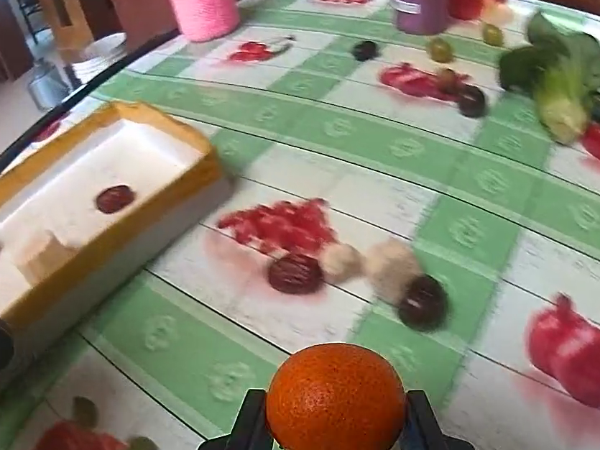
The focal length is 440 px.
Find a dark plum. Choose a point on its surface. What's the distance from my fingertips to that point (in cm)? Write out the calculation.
Where the fingertips would meet: pixel (334, 409), depth: about 12.9 cm
Dark plum: pixel (422, 301), depth: about 21.1 cm
Ahead = object depth - fingertip depth = 21.1 - 12.9 = 8.2 cm
Right of the fingertips: about 4.4 cm
Down from the fingertips: about -3.0 cm
Total distance = sqrt(ahead^2 + right^2 + down^2) = sqrt(8.2^2 + 4.4^2 + (-3.0)^2) = 9.8 cm
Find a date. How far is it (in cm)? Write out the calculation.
Location: (295, 272)
Edge pixels: (266, 273), (322, 273)
Apparent size = 322 - 266 = 56 px
Real size: about 3.1 cm
Depth = focal length * real size / apparent size = 440 * 3.1 / 56 = 24.4 cm
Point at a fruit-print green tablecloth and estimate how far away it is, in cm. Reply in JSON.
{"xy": [478, 182], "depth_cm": 28.0}
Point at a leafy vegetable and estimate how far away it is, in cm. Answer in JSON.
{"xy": [561, 78], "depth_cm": 28.4}
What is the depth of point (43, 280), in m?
0.206
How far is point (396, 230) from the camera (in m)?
0.262
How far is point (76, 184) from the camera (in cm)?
33.1
